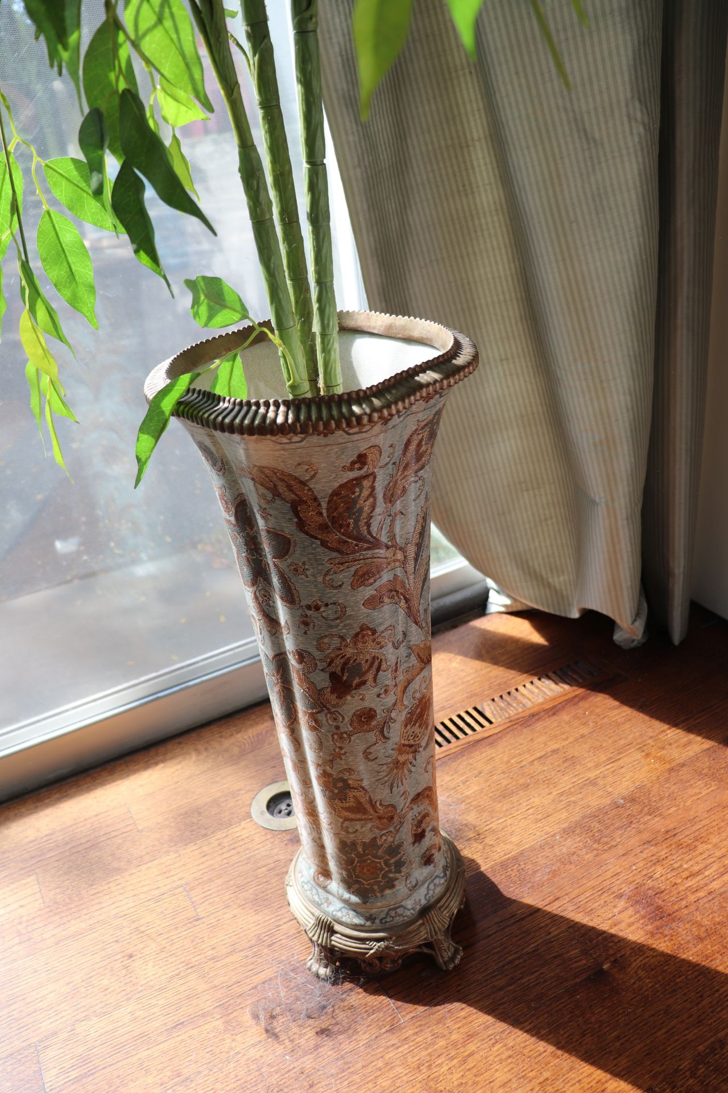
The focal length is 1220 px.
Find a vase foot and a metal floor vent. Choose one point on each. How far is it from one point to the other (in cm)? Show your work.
Vase foot: at (380, 940), depth ≈ 115.8 cm
Metal floor vent: at (520, 701), depth ≈ 152.7 cm
Offset across the image ≈ 25.4 cm
Depth offset = 152.7 - 115.8 = 36.9 cm
Total distance = √(offset across the image² + depth offset²) = √(25.4² + 36.9²) = 44.8 cm
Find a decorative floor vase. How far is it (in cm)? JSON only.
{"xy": [347, 617], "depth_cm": 100.7}
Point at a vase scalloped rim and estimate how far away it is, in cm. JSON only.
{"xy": [324, 413], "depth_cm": 89.6}
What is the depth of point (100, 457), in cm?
141.4
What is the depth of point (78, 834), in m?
1.402
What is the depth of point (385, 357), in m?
1.078
